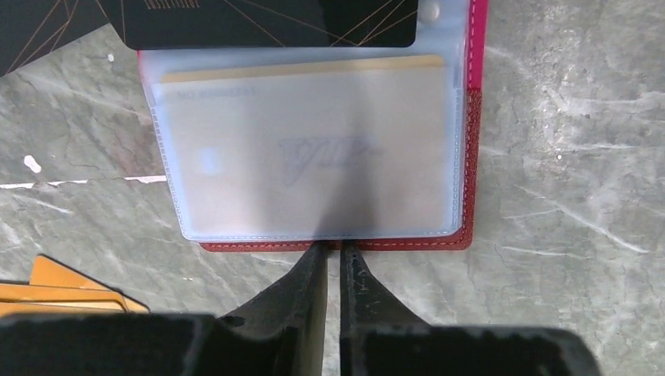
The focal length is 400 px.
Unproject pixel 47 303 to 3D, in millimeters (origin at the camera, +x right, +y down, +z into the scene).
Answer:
(-136, 55, 192)

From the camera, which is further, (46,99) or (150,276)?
(150,276)

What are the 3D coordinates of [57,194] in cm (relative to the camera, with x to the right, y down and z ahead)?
(-11.0, 0.3, 16.2)

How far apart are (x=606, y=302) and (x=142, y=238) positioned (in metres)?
0.188

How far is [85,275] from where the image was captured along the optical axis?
0.597 feet

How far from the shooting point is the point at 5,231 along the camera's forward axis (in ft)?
0.579

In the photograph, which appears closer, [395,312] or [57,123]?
[395,312]

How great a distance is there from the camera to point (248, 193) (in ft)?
0.429

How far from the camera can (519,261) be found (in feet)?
0.468

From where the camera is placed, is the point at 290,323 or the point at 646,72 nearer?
the point at 290,323

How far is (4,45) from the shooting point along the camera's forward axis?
131 millimetres

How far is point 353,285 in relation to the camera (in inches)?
3.76

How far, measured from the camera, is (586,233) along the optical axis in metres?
0.133

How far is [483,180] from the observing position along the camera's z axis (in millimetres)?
130

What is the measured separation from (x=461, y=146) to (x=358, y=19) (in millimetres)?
47

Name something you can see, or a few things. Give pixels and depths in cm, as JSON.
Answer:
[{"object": "orange cards", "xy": [48, 289], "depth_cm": 18.7}, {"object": "card holder", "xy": [471, 163], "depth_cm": 12.6}]

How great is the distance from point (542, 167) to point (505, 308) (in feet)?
0.207

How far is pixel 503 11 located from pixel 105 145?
13.9 centimetres
